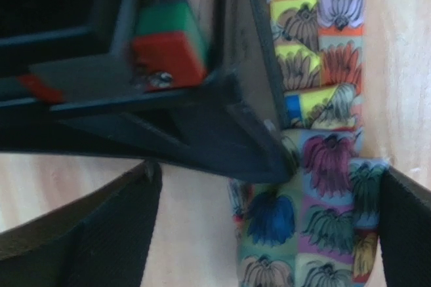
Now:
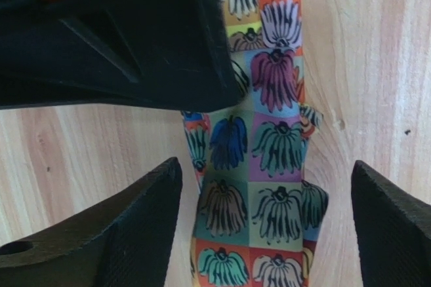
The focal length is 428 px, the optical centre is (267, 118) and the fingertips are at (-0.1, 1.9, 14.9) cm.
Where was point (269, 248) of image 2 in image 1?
out of view
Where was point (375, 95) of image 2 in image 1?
out of view
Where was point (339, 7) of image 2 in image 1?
[396, 33]
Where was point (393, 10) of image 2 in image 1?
out of view
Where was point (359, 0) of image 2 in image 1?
[419, 25]
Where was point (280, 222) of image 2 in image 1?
out of view
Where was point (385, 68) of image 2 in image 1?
out of view
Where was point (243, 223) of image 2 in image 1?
out of view
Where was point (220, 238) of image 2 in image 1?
out of view
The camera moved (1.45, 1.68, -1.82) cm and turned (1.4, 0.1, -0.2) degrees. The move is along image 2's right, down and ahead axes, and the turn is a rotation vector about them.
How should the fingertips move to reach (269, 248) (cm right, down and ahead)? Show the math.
Same point in image 1: out of view, so can't triangulate
Depth by eye ~ 13.1 cm
Right of the camera = (x - centre x) * depth / focal length = (269 - 267) * 13.1 / 428 = 0.1 cm
Down from the camera = (y - centre y) * depth / focal length = (248 - 118) * 13.1 / 428 = 4.0 cm
Offset = (right, down, depth) - fingertips = (0.1, 4.0, 13.1) - (-0.1, 1.9, 14.9) = (0.2, 2.1, -1.8) cm
Is that point where the fingertips would close? maybe
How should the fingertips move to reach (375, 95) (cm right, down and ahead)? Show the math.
Same point in image 1: out of view, so can't triangulate
Depth by eye ~ 16.5 cm
Right of the camera = (x - centre x) * depth / focal length = (375 - 267) * 16.5 / 428 = 4.2 cm
Down from the camera = (y - centre y) * depth / focal length = (95 - 118) * 16.5 / 428 = -0.9 cm
Offset = (right, down, depth) - fingertips = (4.2, -0.9, 16.5) - (-0.1, 1.9, 14.9) = (4.3, -2.8, 1.6) cm
Is that point where the fingertips would close? no
